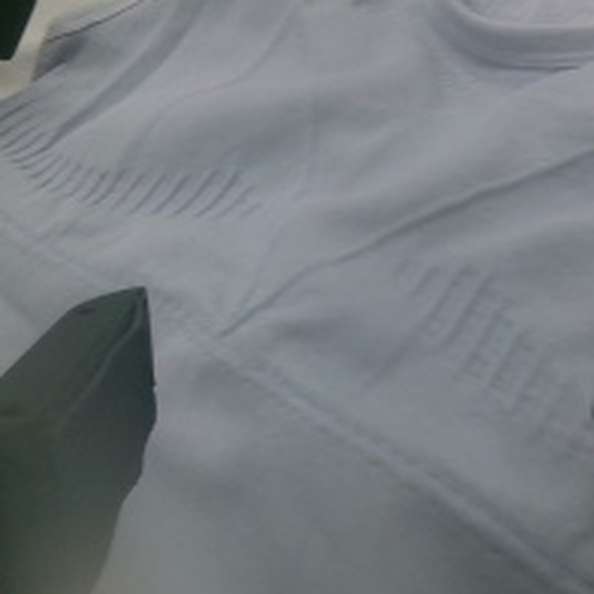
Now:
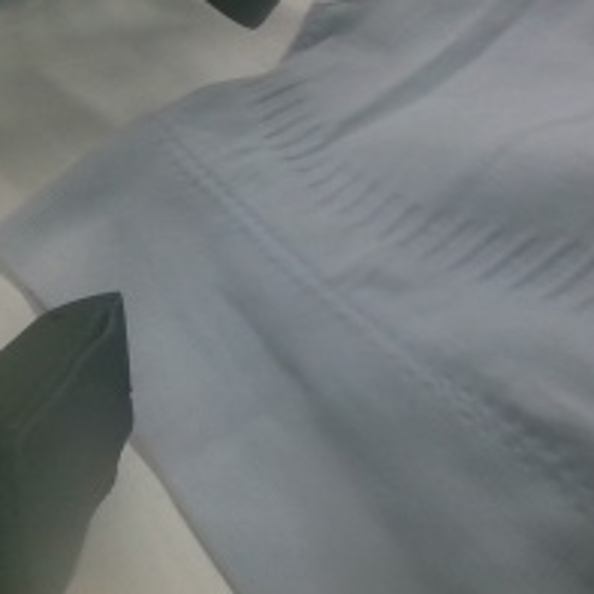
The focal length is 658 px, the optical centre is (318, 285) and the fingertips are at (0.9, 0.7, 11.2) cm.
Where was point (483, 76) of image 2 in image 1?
[166, 70]
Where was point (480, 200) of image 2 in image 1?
[146, 157]
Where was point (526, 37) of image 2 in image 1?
[200, 36]
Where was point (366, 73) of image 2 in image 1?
[84, 87]
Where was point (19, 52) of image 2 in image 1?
out of view
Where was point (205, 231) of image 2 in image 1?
out of view
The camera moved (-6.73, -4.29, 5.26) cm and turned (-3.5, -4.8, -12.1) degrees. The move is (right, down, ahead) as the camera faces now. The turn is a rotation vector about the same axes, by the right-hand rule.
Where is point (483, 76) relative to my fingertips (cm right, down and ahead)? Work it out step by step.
Same point in image 1: (166, 70)
Lens distortion: small
With the camera's turn undone = (166, 70) rotated by (3.5, 4.8, 12.1) degrees = (273, 6)
Parallax in x = 273 - 483 = -210 px
Pixels from centre = 273 - 318 = -45 px
Depth = (focal length × move right - pixels from centre × move ahead) / parallax = (658 × (-6.73) - (-45) × 5.26) / (-210) = (-4428.34 - (-236.7)) / (-210) = -4191.64 / (-210) = 20.0 cm
Right of the camera = (x - centre x) × depth / focal length = (483 - 318) × 20.0 / 658 = 5.0 cm
Down from the camera = (y - centre y) × depth / focal length = (76 - 285) × 20.0 / 658 = -6.4 cm
From the fingertips = (right, down, depth) - fingertips = (5.0, -6.4, 20.0) - (0.9, 0.7, 11.2) = (4.1, -7.1, 8.8) cm
Between the fingers? no
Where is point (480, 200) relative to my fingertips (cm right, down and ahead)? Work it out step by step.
Same point in image 1: (146, 157)
Lens distortion: small
With the camera's turn undone = (146, 157) rotated by (3.5, 4.8, 12.1) degrees = (236, 90)
Parallax in x = 236 - 480 = -244 px
Pixels from centre = 236 - 318 = -82 px
Depth = (focal length × move right - pixels from centre × move ahead) / parallax = (658 × (-6.73) - (-82) × 5.26) / (-244) = (-4428.34 - (-431.32)) / (-244) = -3997.02 / (-244) = 16.4 cm
Right of the camera = (x - centre x) × depth / focal length = (480 - 318) × 16.4 / 658 = 4.0 cm
Down from the camera = (y - centre y) × depth / focal length = (200 - 285) × 16.4 / 658 = -2.1 cm
From the fingertips = (right, down, depth) - fingertips = (4.0, -2.1, 16.4) - (0.9, 0.7, 11.2) = (3.1, -2.8, 5.2) cm
Between the fingers? no
